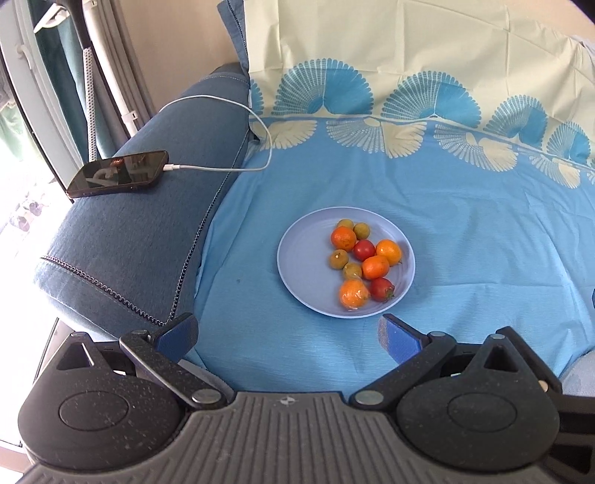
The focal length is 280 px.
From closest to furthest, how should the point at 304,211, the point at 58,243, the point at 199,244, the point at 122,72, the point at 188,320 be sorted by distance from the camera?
the point at 188,320
the point at 58,243
the point at 199,244
the point at 304,211
the point at 122,72

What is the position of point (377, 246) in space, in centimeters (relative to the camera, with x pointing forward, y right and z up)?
(39.2, 12.8, 0.4)

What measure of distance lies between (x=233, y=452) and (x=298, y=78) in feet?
2.397

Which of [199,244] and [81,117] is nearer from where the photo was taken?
[199,244]

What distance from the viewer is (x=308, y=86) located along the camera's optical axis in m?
0.618

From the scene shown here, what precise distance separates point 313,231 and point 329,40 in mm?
496

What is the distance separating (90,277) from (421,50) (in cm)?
80.2

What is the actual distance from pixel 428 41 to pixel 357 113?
0.290 m

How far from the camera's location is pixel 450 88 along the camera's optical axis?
1.787 feet

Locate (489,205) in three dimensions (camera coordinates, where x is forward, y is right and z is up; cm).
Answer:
(45.1, 40.5, 8.8)

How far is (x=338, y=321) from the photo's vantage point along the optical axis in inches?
13.53

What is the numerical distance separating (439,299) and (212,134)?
473mm

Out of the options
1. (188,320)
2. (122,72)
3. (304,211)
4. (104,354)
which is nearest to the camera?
(104,354)

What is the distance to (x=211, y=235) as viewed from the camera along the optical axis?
45.9 cm

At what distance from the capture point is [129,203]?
31.0 centimetres

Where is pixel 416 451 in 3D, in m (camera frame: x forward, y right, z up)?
(0.040, 0.025, -0.041)

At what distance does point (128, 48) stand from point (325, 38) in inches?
28.47

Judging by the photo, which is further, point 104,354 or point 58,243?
point 58,243

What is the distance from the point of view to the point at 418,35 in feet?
1.567

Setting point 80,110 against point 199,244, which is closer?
point 199,244

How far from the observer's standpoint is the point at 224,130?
0.511 m

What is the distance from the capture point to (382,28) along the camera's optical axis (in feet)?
1.604

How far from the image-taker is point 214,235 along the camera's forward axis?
466mm
